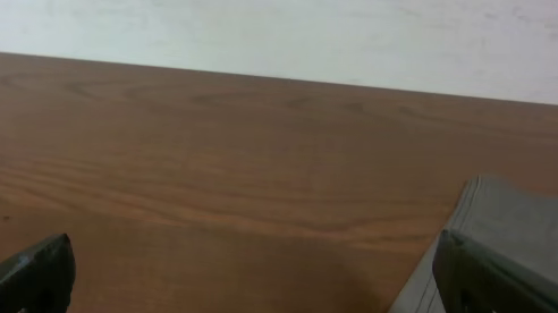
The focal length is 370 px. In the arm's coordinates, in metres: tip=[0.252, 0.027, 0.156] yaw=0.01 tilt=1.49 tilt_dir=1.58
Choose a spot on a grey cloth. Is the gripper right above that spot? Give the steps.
Grey cloth: pixel (552, 231)
Going straight down, the gripper lands: below the image
Offset right in the image: about 0.286 m
Offset up in the image: about 0.186 m
Image right, in the arm's axes = (cos(yaw), sin(yaw)) = (cos(0.01), sin(0.01)) = (1.000, 0.010)
Image up, in the arm's axes = (-sin(yaw), cos(yaw)) = (-0.010, 1.000)
Move = offset right * image right + offset up * image up = 0.286 * (1.000, 0.010) + 0.186 * (-0.010, 1.000) = (0.284, 0.189) m
Goal = tip + move = (0.252, 0.027) + (0.284, 0.189) = (0.536, 0.216) m
Distance to move = sqrt(0.284^2 + 0.189^2) = 0.341 m
Lined up (within 0.02 m)? 0.341 >= 0.02, so no
